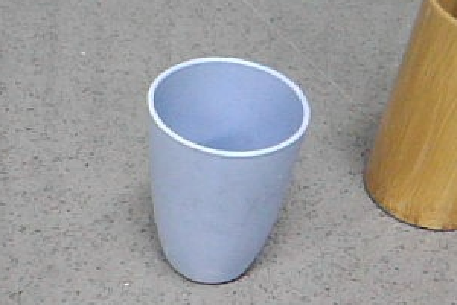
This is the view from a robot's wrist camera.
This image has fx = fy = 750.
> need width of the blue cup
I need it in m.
0.069 metres
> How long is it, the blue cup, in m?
0.118 metres
